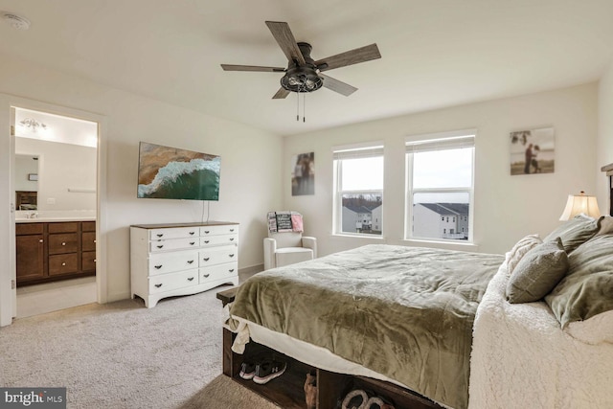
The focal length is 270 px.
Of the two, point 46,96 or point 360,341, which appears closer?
point 360,341

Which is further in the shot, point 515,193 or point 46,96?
point 515,193

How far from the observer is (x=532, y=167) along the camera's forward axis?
129 inches

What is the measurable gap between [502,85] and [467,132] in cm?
69

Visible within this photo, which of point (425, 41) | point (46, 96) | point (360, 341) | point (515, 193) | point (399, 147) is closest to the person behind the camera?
point (360, 341)

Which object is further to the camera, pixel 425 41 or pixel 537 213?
pixel 537 213

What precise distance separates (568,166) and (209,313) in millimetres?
4318

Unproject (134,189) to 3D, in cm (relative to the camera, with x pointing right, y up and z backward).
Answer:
(-216, 19, -346)

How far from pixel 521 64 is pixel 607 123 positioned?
1.04 metres

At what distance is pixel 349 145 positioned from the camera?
15.1 ft

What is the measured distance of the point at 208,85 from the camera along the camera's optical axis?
10.2 ft

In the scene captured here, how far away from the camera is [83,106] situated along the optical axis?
119 inches

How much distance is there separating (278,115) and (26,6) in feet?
8.89

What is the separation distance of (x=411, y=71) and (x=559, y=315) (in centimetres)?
245

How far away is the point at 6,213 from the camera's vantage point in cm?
262

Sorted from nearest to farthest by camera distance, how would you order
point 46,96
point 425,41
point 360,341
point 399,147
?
1. point 360,341
2. point 425,41
3. point 46,96
4. point 399,147

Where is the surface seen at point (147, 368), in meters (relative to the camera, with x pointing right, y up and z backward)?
(-1.12, -1.16, -1.95)

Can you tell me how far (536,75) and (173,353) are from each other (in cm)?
423

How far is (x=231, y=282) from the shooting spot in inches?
155

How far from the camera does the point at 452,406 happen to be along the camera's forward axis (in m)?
1.08

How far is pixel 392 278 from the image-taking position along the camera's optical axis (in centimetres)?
173

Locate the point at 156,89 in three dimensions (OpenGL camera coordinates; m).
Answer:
(-1.77, 1.36, -3.26)

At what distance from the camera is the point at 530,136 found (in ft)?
10.7
